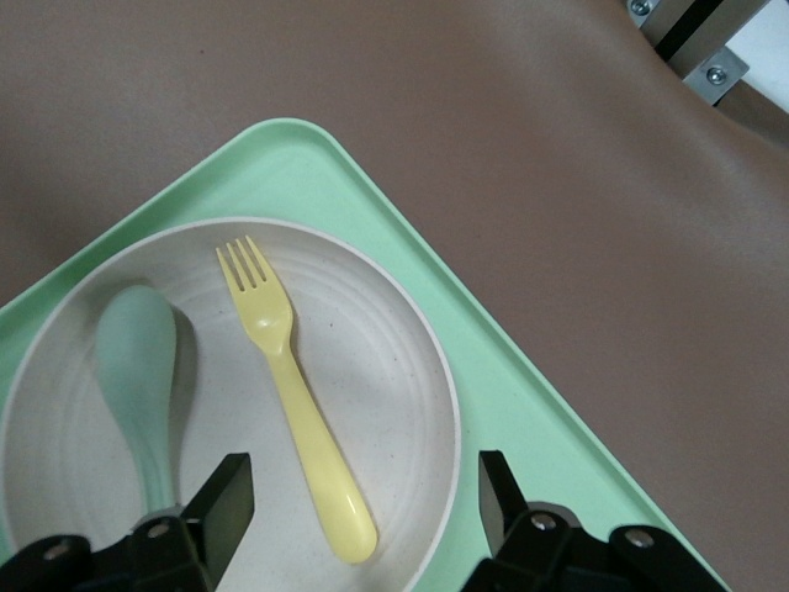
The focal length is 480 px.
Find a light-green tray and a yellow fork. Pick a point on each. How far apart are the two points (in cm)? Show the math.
Light-green tray: at (286, 172), depth ≈ 25.6 cm
Yellow fork: at (259, 295), depth ≈ 23.2 cm
Difference across the image ≈ 6.7 cm
Depth difference = 25.6 - 23.2 = 2.4 cm
Distance = √(difference across the image² + depth difference²) = √(6.7² + 2.4²) = 7.1 cm
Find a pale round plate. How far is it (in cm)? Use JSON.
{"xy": [367, 350], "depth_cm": 23.8}
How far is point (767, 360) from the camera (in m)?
0.253
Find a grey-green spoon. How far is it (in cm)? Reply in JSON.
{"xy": [136, 332], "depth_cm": 21.2}
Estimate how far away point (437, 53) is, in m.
0.275
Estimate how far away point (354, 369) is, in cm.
23.7
